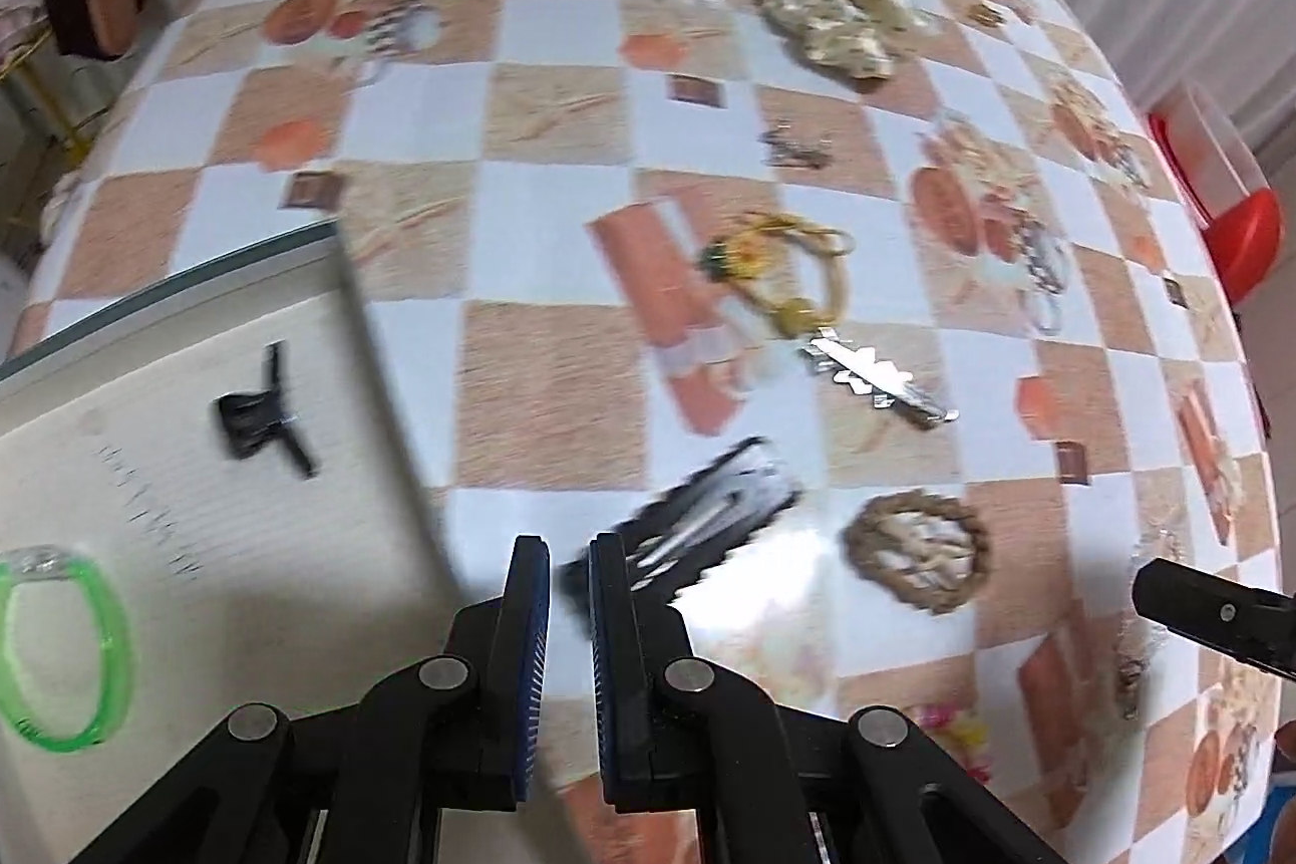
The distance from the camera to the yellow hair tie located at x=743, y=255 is 0.268m.
